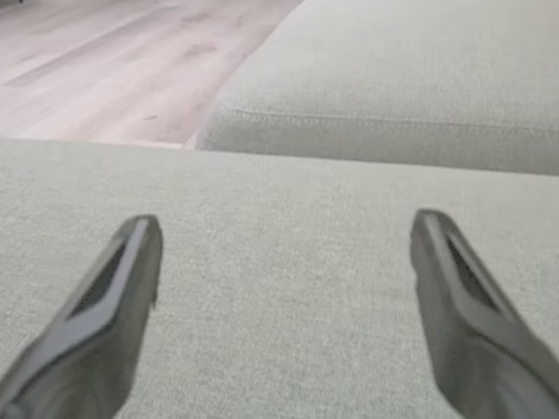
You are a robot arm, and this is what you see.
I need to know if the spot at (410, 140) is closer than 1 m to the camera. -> yep
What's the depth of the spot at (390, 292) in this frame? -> The spot at (390, 292) sits about 0.295 m away.
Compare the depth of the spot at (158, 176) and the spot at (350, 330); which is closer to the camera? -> The spot at (350, 330) is closer to the camera.
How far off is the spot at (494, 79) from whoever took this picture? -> Around 0.669 m.
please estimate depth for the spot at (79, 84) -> Approximately 1.857 m.
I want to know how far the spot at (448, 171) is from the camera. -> 0.435 m from the camera.
